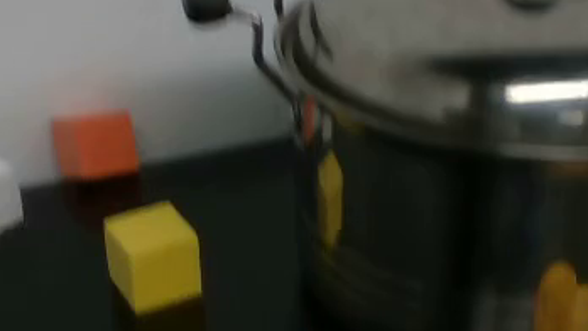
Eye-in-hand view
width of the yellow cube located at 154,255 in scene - 0.049 m
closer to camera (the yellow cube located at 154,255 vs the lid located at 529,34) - the lid
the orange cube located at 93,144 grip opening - 0.046 m
